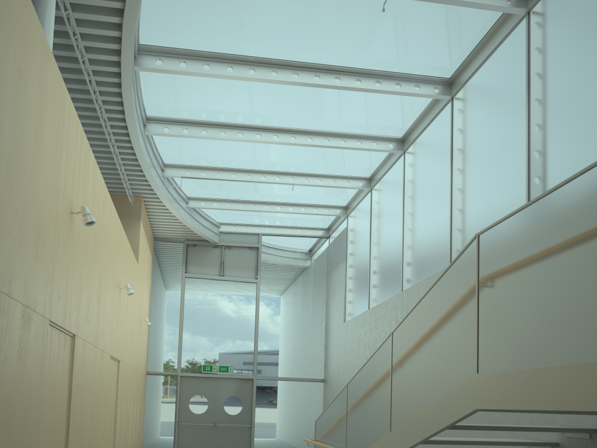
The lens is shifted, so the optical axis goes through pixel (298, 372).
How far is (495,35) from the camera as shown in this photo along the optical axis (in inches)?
244

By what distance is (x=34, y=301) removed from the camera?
3.78 meters

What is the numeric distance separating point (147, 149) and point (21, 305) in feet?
19.4

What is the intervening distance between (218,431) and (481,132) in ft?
30.3

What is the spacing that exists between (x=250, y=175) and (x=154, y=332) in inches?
192

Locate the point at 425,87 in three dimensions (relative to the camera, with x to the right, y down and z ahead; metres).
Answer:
(1.85, -4.15, 7.20)

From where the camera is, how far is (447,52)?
6.60 metres

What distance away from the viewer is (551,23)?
523 cm

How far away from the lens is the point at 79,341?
5275 millimetres

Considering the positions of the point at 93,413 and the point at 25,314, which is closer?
the point at 25,314

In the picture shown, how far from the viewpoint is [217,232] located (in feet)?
43.4

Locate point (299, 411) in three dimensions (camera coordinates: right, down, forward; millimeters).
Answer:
(24, 1066, 13474)

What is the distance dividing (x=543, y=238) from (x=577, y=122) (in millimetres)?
2859

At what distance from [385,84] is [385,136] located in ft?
5.73

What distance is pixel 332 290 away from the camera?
13.2 m

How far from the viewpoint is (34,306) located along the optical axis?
12.4 feet

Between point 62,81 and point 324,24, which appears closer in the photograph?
point 62,81

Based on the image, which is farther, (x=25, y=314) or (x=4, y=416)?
(x=25, y=314)

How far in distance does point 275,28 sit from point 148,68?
1.70 metres

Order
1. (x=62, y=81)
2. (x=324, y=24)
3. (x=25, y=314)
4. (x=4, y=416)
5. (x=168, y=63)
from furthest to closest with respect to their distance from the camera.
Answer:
(x=168, y=63) > (x=324, y=24) > (x=62, y=81) > (x=25, y=314) > (x=4, y=416)

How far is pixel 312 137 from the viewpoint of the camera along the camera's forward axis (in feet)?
28.2

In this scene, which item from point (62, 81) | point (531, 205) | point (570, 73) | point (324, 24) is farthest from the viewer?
point (324, 24)

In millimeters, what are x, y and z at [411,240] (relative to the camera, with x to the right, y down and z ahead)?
(1931, -2254, 8480)
